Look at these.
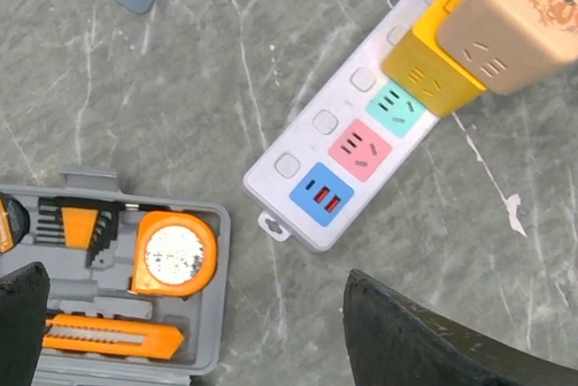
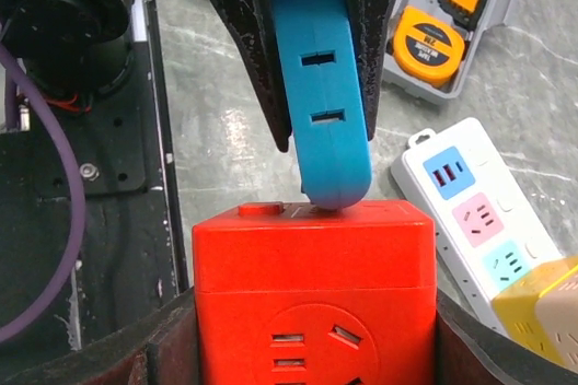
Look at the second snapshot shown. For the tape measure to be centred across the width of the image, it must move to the left.
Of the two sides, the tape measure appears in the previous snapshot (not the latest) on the left.
